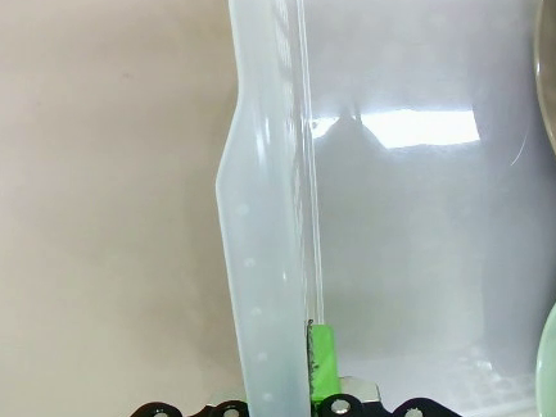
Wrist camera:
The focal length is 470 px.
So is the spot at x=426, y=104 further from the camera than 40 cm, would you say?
no
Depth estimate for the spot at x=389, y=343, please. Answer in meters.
about 0.185 m
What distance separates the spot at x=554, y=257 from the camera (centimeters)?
about 18.1 cm
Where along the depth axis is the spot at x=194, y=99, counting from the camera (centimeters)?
about 16.0 cm
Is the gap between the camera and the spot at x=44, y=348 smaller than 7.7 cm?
no
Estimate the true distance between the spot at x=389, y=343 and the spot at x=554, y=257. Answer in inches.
about 3.3 in
